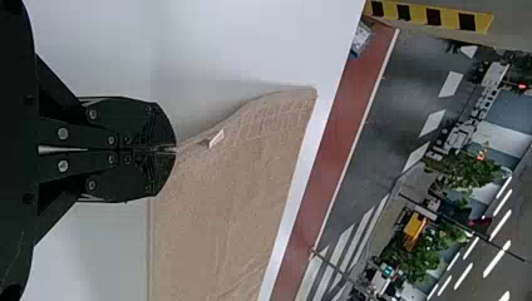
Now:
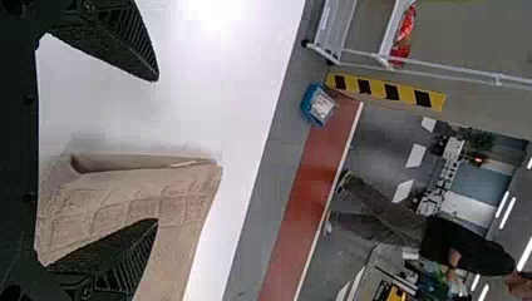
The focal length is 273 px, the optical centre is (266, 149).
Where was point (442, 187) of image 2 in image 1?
[476, 117]
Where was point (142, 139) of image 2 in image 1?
[277, 74]
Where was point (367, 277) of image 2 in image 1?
[390, 204]
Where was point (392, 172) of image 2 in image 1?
[423, 102]
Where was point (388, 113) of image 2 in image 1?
[425, 41]
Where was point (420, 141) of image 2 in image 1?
[458, 68]
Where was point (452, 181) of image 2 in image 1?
[488, 110]
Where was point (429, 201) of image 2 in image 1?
[460, 131]
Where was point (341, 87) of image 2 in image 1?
[379, 14]
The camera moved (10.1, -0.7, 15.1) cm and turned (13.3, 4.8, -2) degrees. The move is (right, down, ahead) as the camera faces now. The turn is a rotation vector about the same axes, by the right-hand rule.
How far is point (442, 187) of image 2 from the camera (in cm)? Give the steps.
Match in image 1: (476, 117)
Lens distortion: small
Without the rotation = (476, 117) rotated by (-13.3, -4.8, 2) degrees = (442, 187)
Disparity in x = 442 − 442 = 0 px, too small to triangulate
Depth by eye ≈ 1256.6 cm
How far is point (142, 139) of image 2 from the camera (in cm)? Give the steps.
Match in image 1: (277, 74)
Lens distortion: small
Without the rotation = (277, 74) rotated by (-13.3, -4.8, 2) degrees = (255, 139)
Disparity in x = 255 − 142 = 113 px
Pixels from centre = 255 − 266 = -11 px
Depth = (focal length × move right − pixels from centre × move ahead) / disparity = (273 × 10.1 − (-11) × 15.1) / 113 = (2757.3 − (-166.1)) / 113 = 2923.4 / 113 = 25.9 cm
